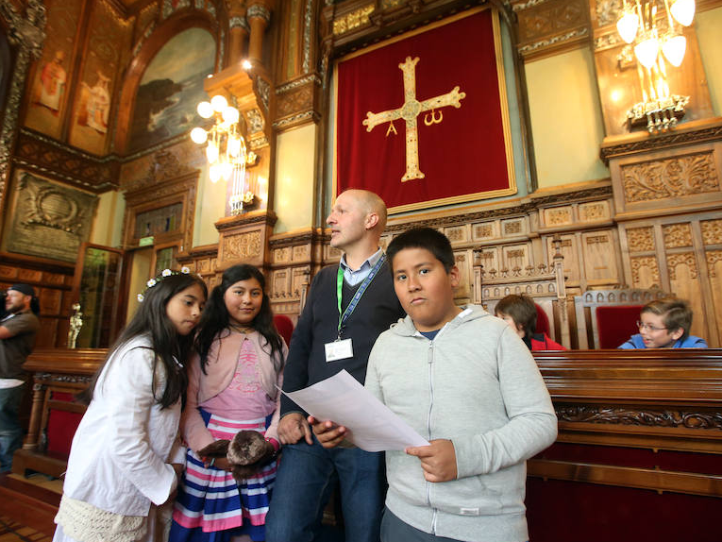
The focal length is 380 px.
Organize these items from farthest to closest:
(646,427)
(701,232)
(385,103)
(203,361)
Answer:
(385,103) → (701,232) → (203,361) → (646,427)

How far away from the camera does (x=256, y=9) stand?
5935 mm

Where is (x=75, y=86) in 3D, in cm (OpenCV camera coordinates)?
(-541, -349, 720)

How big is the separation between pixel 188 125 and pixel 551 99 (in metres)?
5.97

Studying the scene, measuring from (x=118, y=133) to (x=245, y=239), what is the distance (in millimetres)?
4595

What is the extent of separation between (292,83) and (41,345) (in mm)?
5956

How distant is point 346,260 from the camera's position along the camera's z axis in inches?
57.4

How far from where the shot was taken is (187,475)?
134cm

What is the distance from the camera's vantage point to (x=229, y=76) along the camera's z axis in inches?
209

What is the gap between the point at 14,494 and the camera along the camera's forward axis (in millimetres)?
2208

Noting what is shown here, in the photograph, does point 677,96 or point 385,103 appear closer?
point 677,96

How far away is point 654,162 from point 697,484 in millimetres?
3258

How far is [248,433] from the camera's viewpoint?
50.1 inches

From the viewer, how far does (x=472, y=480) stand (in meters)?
0.78

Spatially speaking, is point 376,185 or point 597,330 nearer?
point 597,330

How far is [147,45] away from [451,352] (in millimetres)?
9526

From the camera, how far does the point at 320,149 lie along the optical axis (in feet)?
17.9

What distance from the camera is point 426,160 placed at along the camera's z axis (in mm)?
4790

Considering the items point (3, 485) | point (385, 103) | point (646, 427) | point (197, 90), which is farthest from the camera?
point (197, 90)

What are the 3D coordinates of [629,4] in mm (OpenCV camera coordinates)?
(2339, -2329, 3304)

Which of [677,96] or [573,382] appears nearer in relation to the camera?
[573,382]

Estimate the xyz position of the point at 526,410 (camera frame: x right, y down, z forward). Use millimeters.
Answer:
(335, 283, 772)

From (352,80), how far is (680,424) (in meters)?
5.67
